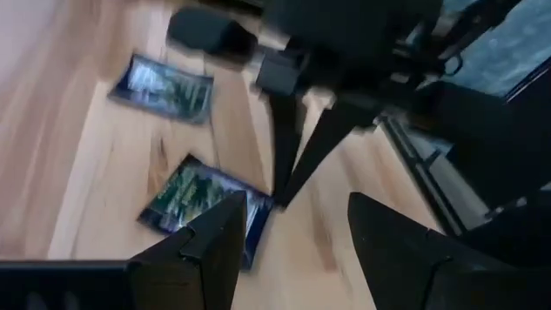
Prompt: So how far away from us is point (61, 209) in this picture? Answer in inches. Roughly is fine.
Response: 6 inches

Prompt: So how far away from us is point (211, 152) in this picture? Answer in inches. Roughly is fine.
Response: 9 inches

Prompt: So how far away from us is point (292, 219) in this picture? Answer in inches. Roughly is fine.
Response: 8 inches

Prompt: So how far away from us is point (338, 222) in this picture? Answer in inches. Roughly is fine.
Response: 9 inches

